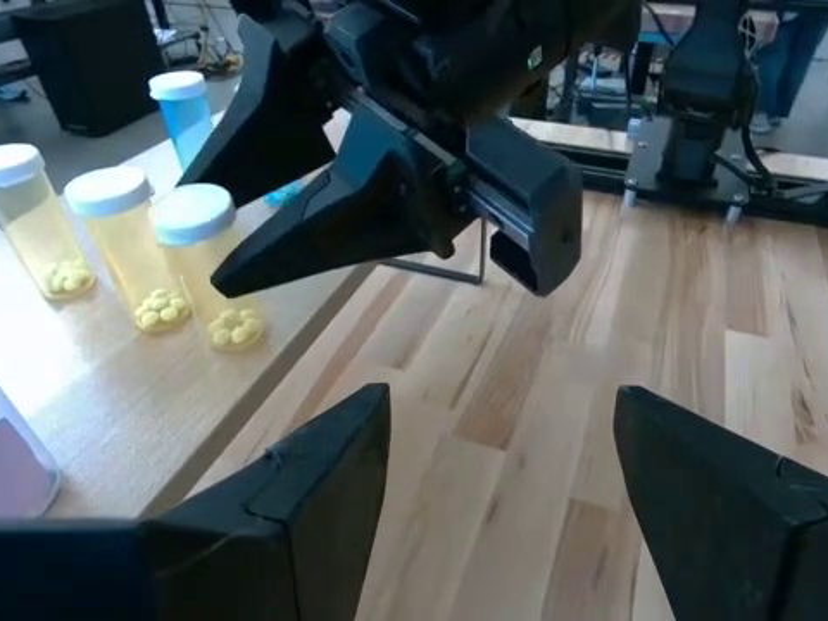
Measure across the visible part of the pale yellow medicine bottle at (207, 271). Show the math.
Actual size ≈ 6.5 cm
Edge pixels: (185, 185), (228, 350)
Size in pixels = √((228 − 185)² + (350 − 185)²) = 171 px
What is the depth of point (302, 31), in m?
0.20
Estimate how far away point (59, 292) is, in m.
0.24
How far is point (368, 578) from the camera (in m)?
0.29
